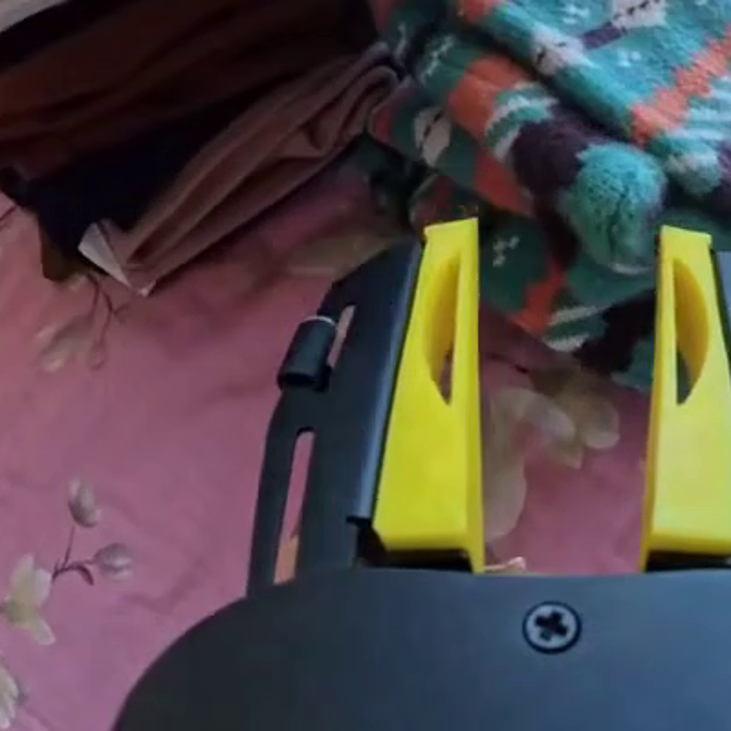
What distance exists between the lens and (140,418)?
11.70 inches

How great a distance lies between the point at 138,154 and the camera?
0.259 m

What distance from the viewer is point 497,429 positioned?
0.886ft

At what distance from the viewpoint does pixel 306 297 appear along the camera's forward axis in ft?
1.006

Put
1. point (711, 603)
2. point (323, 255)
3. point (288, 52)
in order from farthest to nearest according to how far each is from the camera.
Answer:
point (323, 255), point (288, 52), point (711, 603)

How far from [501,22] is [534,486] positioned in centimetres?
21.7

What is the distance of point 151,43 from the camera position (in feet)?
0.658

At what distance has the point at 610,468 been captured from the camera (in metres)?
0.252

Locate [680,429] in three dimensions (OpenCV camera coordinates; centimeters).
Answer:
(4.5, 1.2, 6.7)

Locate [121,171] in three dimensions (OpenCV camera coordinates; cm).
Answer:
(-13.7, -9.1, 26.2)

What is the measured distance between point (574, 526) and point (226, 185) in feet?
0.840

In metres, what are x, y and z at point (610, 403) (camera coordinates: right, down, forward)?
(0.129, 0.025, 0.260)

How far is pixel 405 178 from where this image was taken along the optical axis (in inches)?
12.24

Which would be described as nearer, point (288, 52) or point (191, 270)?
point (288, 52)

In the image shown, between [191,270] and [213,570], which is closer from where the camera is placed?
[213,570]

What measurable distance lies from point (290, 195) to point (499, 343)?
165 millimetres

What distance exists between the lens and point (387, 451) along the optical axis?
8.0 centimetres

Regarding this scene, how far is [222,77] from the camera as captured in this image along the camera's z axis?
0.241 meters

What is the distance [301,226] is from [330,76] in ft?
0.308

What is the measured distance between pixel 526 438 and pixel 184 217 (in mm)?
222

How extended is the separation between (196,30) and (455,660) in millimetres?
251

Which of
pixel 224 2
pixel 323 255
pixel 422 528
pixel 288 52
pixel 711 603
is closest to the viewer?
pixel 711 603

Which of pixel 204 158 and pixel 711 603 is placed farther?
pixel 204 158
